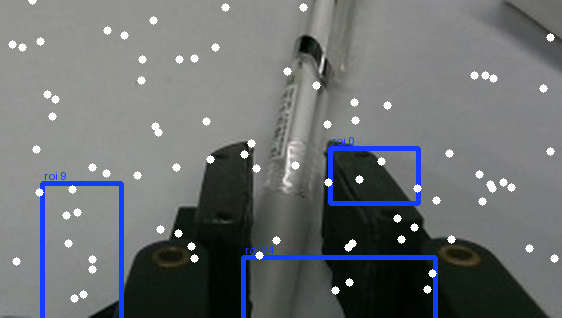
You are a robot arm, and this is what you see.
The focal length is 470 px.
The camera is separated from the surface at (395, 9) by 13.6 cm.
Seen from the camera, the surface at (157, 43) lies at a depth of 13.2 cm.
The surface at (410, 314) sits 7.3 cm from the camera.
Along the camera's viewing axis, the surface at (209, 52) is 13.1 cm out.
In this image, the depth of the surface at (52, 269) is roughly 10.8 cm.
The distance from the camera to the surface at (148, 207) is 11.4 cm.
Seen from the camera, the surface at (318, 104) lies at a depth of 12.2 cm.
